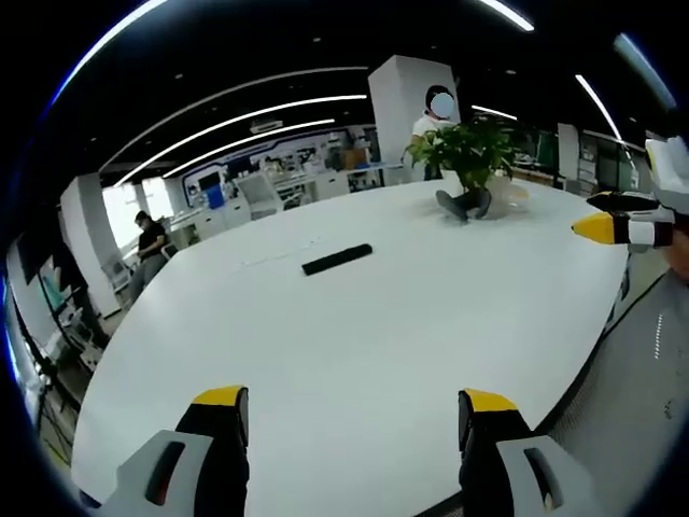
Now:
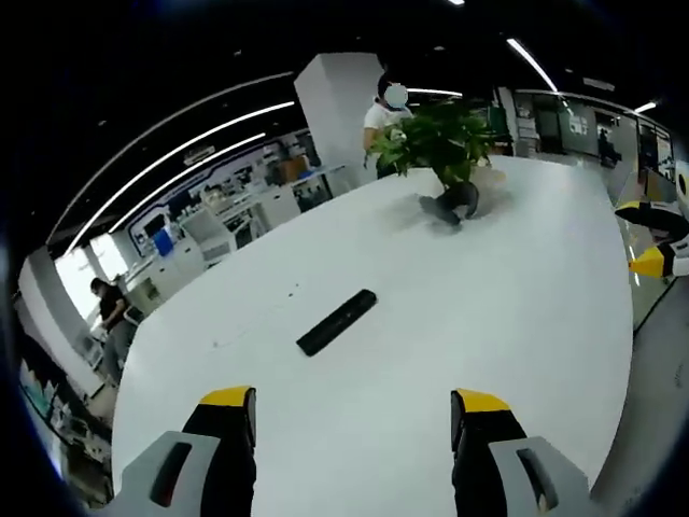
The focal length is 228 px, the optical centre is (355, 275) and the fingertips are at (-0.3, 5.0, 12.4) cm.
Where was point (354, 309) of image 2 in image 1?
[353, 253]
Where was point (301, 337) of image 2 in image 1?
[307, 263]
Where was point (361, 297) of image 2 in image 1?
[361, 248]
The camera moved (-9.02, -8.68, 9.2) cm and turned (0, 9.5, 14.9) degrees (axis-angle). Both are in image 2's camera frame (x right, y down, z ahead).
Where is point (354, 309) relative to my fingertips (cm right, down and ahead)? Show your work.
Same point in image 1: (353, 253)
Lens distortion: small
Without the rotation = (353, 253) rotated by (0, -9.5, -14.9) degrees = (309, 259)
Parallax in y = 259 - 309 = -50 px
Pixels from centre = 259 - 275 = -16 px
Depth = (focal length * move down - pixels from centre * move ahead) / parallax = (228 * (-8.68) - (-16) * 9.2) / (-50) = (-1979.04 - (-147.2)) / (-50) = -1831.84 / (-50) = 36.6 cm
Right of the camera = (x - centre x) * depth / focal length = (354 - 355) * 36.6 / 228 = -0.2 cm
Down from the camera = (y - centre y) * depth / focal length = (309 - 275) * 36.6 / 228 = 5.5 cm
From the fingertips = (right, down, depth) - fingertips = (-0.2, 5.5, 36.6) - (-0.3, 5.0, 12.4) = (0.1, 0.5, 24.2) cm
Between the fingers? no
